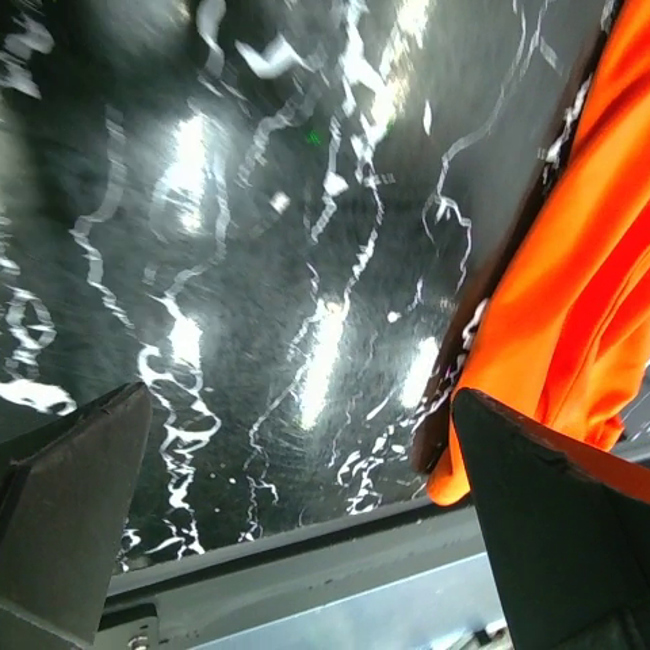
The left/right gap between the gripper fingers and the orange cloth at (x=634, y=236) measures 6.2 inches right.
